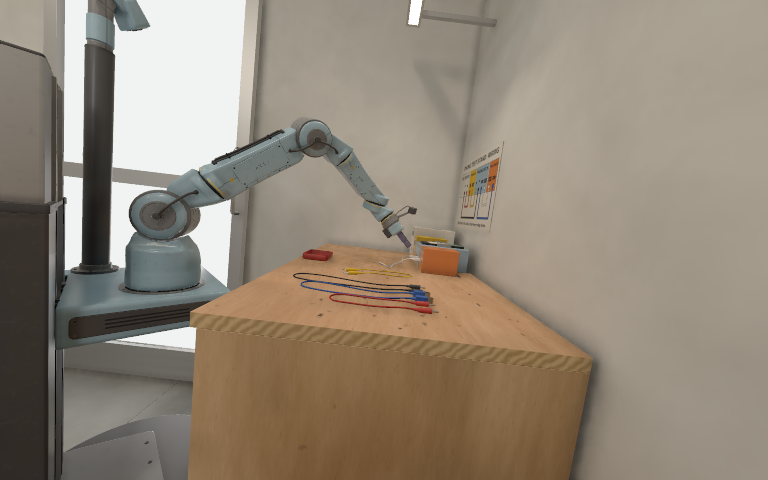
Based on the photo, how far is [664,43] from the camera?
14.74 inches

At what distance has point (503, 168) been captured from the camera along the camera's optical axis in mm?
857

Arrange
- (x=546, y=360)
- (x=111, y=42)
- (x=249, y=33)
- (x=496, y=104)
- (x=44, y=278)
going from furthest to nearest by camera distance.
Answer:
(x=249, y=33) → (x=496, y=104) → (x=111, y=42) → (x=44, y=278) → (x=546, y=360)

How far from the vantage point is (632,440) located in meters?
0.354

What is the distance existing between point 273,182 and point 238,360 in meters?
1.107

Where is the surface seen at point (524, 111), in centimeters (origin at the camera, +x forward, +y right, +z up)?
(76.1, 39.3, 36.0)

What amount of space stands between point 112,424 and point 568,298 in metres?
1.700

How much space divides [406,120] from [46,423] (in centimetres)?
143.1

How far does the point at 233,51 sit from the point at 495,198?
4.535 ft

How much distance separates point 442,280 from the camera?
32.98 inches

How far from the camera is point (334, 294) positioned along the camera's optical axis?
566 millimetres

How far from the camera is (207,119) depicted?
1.324 m

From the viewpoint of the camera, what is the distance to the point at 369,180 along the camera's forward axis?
2.993ft

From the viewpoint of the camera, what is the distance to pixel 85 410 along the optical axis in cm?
116.3

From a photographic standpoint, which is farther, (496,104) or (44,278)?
(496,104)

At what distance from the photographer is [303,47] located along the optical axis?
1.303 m

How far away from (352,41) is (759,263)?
1512 millimetres

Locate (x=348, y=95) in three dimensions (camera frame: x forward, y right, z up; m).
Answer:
(1.323, -0.173, 0.703)

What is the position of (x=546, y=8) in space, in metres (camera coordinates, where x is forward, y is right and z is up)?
(0.707, 0.423, 0.602)

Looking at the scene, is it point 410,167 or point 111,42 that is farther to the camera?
point 410,167

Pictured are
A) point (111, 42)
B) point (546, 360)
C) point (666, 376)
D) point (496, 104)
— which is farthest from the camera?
point (496, 104)

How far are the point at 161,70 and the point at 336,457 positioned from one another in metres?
1.755
